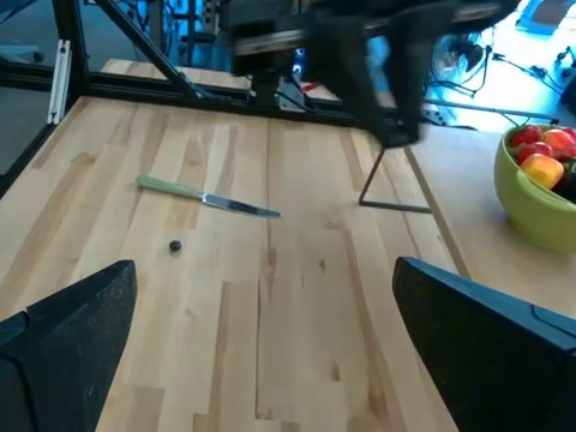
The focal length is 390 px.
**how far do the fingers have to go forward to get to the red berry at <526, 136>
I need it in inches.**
10.6 inches.

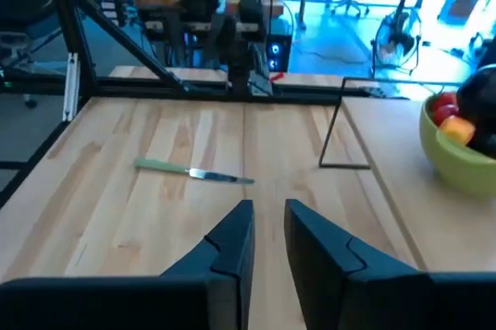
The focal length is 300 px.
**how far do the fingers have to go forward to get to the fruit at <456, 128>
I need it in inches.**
6.9 inches.

